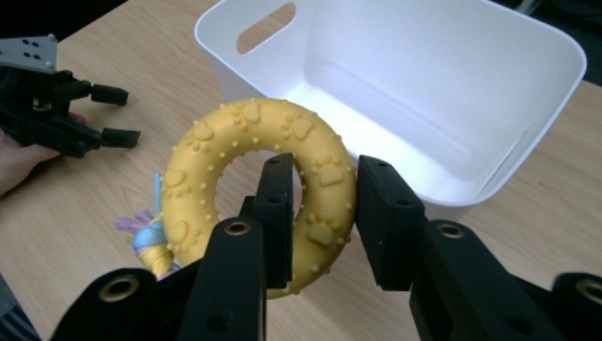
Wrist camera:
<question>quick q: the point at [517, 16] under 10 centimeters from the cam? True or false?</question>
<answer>False</answer>
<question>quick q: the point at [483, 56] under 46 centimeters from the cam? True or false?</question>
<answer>True</answer>
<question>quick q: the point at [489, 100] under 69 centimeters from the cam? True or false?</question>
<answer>True</answer>
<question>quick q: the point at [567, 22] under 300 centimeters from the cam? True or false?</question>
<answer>True</answer>
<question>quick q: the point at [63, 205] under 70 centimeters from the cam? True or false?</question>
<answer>True</answer>
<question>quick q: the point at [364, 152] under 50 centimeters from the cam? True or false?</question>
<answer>True</answer>
